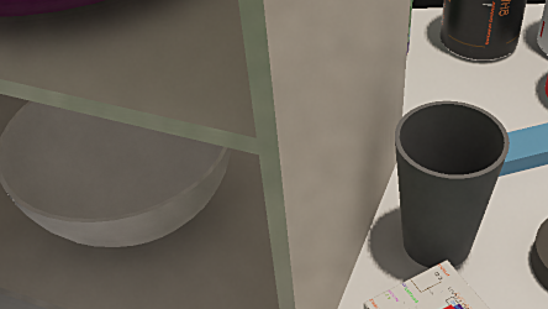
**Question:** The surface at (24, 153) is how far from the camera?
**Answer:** around 52.2 cm

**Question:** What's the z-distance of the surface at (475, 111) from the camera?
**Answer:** around 45.1 cm

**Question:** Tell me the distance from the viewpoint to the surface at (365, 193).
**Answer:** around 47.5 cm

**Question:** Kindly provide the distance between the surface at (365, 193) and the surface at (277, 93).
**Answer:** around 21.9 cm

